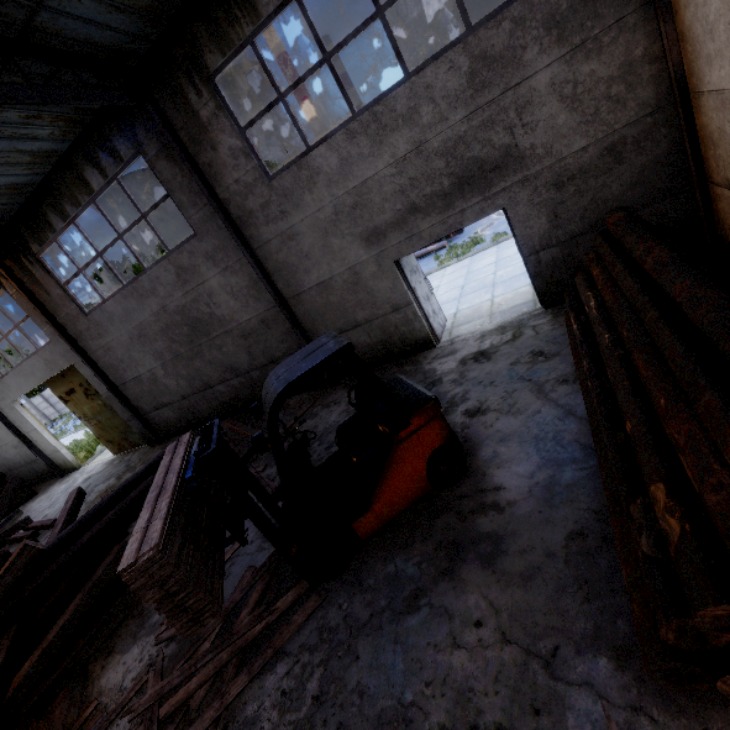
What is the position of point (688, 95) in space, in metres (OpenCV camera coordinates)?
(4.55, -3.79, 5.51)

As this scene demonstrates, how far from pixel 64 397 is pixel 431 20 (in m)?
94.7

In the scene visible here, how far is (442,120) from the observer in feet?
22.1

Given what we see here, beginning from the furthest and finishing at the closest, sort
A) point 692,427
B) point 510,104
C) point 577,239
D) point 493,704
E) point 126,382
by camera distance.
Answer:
point 126,382, point 577,239, point 510,104, point 493,704, point 692,427

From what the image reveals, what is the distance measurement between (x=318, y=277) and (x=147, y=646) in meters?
7.18

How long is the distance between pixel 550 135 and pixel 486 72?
1431mm

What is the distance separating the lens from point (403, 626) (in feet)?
12.8

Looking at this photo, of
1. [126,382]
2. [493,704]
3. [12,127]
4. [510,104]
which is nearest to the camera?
[493,704]

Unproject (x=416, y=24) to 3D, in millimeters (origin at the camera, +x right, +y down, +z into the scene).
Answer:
(10326, -67799, 78051)

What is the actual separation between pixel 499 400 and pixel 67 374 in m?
15.5

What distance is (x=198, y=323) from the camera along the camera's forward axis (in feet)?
35.8

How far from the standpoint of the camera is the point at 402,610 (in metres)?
4.06

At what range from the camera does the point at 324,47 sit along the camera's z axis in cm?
676

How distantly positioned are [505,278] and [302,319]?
567 centimetres

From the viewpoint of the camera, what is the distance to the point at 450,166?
23.2ft

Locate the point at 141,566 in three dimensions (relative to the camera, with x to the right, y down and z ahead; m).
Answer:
(-1.92, 1.73, 3.42)

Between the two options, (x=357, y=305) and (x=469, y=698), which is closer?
(x=469, y=698)

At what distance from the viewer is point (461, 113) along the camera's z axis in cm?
661

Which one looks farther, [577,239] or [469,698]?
[577,239]

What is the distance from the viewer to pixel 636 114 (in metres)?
5.96

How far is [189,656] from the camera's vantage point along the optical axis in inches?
194

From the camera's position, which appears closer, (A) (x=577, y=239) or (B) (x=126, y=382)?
(A) (x=577, y=239)

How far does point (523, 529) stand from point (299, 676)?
2.73 meters
